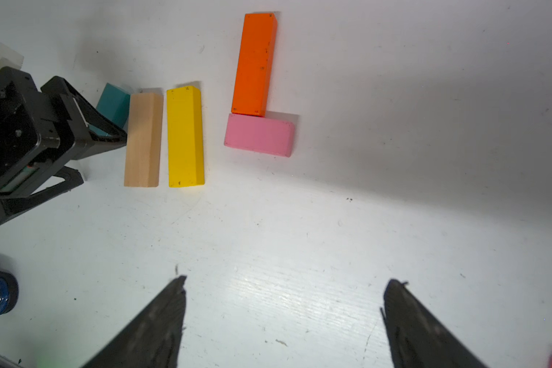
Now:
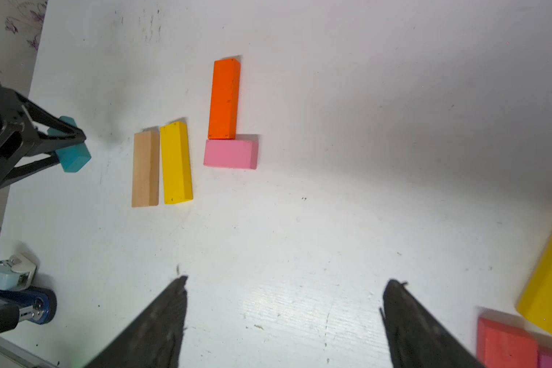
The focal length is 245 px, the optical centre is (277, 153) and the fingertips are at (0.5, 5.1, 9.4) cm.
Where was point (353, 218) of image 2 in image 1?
[409, 228]
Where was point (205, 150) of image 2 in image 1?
[227, 127]
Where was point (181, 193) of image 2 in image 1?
[192, 176]
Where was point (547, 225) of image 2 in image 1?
out of view
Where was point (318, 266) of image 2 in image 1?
[361, 280]
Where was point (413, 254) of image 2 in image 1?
[480, 277]
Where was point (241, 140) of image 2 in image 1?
[275, 120]
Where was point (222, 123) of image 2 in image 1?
[251, 95]
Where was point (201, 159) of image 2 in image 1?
[220, 137]
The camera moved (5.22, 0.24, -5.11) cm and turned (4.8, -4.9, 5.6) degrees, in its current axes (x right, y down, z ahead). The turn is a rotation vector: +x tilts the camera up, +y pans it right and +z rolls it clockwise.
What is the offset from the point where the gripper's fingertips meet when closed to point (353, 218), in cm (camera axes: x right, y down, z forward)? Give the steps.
In image 1: (409, 228)
Lens distortion: small
Corrected for the turn = (409, 228) rotated by (-4.8, 4.9, -5.6) degrees = (450, 240)
Parallax in x = 450 - 353 = 97 px
Pixels from centre = 450 - 277 = 173 px
Depth = (focal length * move right - pixels from centre * move ahead) / parallax = (245 * 5.22 - 173 * (-5.11)) / 97 = (1278.9 - (-884.03)) / 97 = 2162.93 / 97 = 22.3 cm
Right of the camera ≈ 6.9 cm
Down from the camera ≈ 5.5 cm
From the fingertips = (right, down, depth) - fingertips = (6.9, 5.5, 22.3) - (0.5, 5.1, 9.4) = (6.4, 0.4, 12.9) cm
Between the fingers? no
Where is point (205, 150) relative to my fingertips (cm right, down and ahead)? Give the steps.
In image 1: (227, 127)
Lens distortion: small
Corrected for the turn = (227, 127) rotated by (-4.8, 4.9, -5.6) degrees = (247, 152)
Parallax in x = 247 - 205 = 42 px
Pixels from centre = 247 - 277 = -30 px
Depth = (focal length * move right - pixels from centre * move ahead) / parallax = (245 * 5.22 - (-30) * (-5.11)) / 42 = (1278.9 - 153.3) / 42 = 1125.6 / 42 = 26.8 cm
Right of the camera = (x - centre x) * depth / focal length = (205 - 277) * 26.8 / 245 = -7.9 cm
Down from the camera = (y - centre y) * depth / focal length = (150 - 153) * 26.8 / 245 = -0.3 cm
From the fingertips = (right, down, depth) - fingertips = (-7.9, -0.3, 26.8) - (0.5, 5.1, 9.4) = (-8.4, -5.4, 17.4) cm
Between the fingers? no
